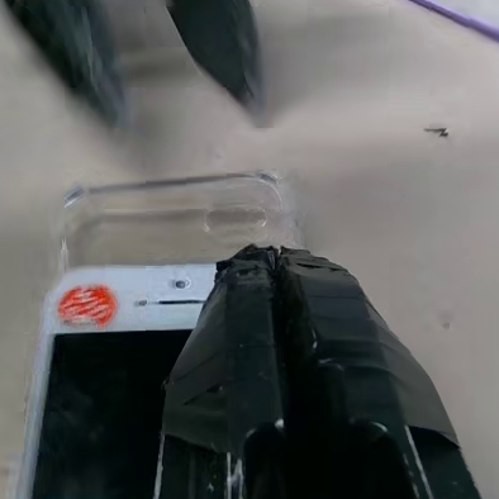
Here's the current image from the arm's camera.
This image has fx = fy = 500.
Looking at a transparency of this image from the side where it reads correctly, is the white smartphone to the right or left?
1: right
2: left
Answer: 2
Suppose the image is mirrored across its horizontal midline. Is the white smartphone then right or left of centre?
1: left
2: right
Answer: 1
